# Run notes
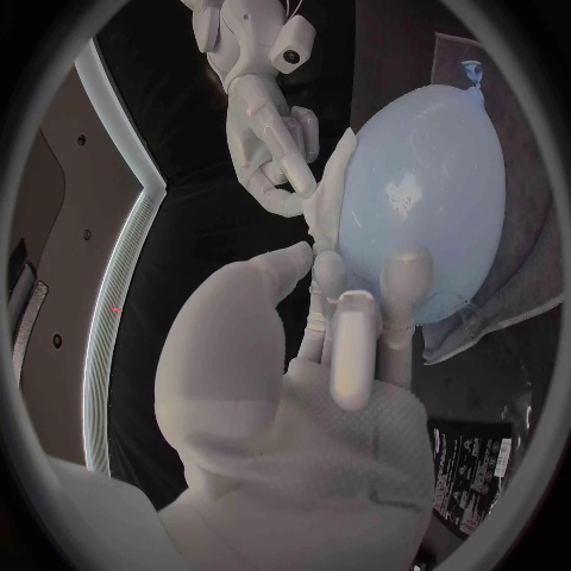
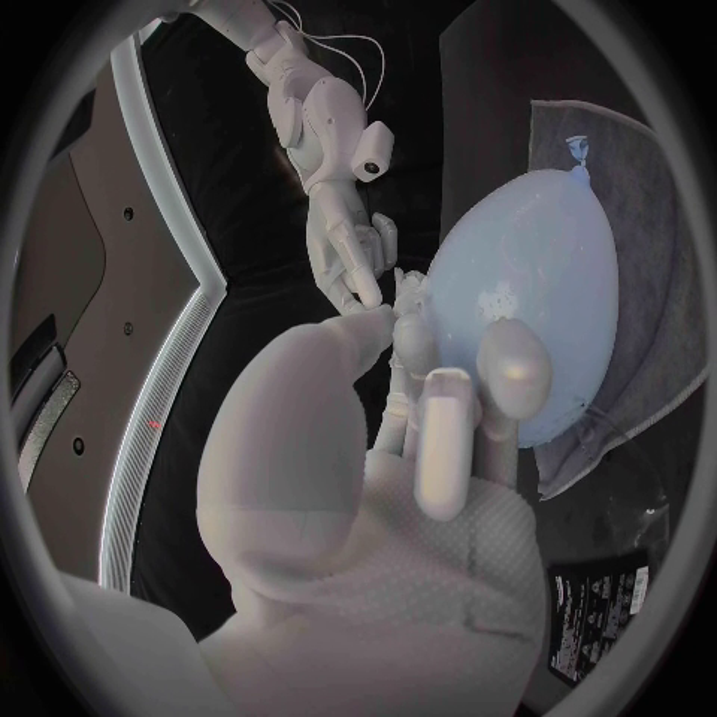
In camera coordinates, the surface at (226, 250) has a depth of 125 cm.
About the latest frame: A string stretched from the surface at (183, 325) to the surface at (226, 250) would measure 54 cm.
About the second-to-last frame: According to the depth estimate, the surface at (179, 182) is 125 cm from the camera.
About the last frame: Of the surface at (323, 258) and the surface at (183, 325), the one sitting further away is the surface at (183, 325).
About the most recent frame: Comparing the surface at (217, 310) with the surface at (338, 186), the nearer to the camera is the surface at (338, 186).
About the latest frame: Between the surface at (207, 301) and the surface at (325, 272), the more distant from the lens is the surface at (207, 301).
